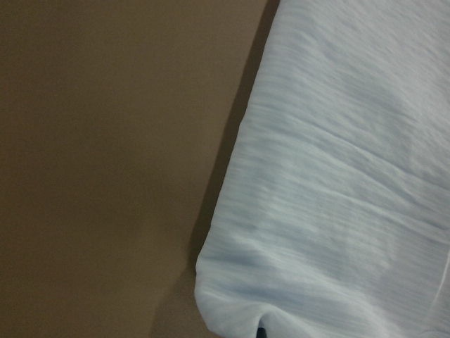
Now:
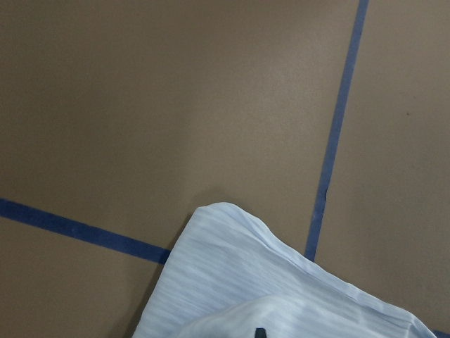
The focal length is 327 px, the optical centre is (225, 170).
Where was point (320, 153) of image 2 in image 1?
out of view
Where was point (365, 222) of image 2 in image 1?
out of view
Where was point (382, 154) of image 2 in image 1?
out of view
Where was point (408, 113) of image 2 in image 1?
out of view
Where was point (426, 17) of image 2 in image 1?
out of view
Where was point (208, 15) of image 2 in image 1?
out of view
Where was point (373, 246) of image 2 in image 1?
out of view
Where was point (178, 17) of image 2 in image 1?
out of view
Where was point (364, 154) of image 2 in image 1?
out of view
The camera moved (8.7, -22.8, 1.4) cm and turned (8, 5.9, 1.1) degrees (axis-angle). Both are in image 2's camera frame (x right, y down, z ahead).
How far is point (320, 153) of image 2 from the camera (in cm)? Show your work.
Match in image 1: out of view, so can't triangulate
Depth by eye: about 26.7 cm
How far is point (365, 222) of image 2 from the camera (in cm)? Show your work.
Match in image 1: out of view, so can't triangulate
Depth by eye: about 27.1 cm
